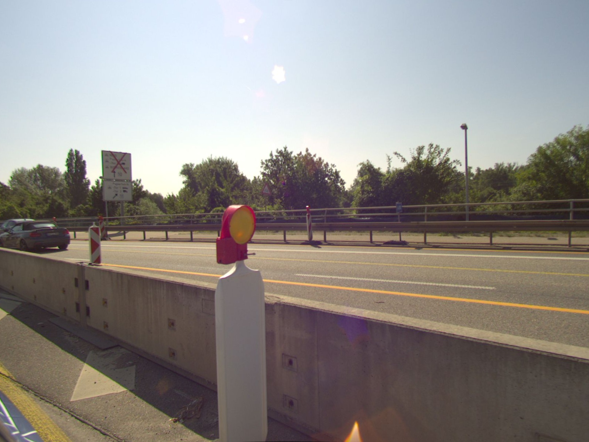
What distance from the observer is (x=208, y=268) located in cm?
1064

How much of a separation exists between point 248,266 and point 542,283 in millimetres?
6918

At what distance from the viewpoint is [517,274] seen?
7737 mm

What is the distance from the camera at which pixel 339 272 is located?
29.6 ft

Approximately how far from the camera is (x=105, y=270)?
1102cm

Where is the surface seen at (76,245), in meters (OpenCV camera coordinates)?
(-9.57, 1.05, 16.01)

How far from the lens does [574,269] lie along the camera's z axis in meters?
7.92

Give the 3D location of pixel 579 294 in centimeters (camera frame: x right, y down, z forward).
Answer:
(450, 113, 586)

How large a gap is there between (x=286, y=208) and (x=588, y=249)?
72.1 feet

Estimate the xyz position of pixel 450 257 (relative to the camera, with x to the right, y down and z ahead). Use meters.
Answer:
(4.49, 1.02, 10.64)

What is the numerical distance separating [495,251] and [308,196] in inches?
646

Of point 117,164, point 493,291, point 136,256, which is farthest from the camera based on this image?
point 117,164

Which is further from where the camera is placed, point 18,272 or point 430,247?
point 430,247

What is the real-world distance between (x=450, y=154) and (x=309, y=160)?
1445 centimetres

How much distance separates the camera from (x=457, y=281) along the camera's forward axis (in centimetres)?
727

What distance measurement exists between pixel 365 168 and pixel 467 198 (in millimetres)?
5422

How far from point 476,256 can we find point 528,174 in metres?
7.58

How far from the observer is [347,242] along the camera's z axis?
15850mm

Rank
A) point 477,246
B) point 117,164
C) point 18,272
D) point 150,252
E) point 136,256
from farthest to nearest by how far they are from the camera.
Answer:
point 117,164 > point 150,252 > point 136,256 > point 477,246 > point 18,272

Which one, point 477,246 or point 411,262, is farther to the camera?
point 477,246

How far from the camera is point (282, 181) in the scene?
90.3ft

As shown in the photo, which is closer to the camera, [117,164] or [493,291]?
[493,291]

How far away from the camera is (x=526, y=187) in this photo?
634 inches
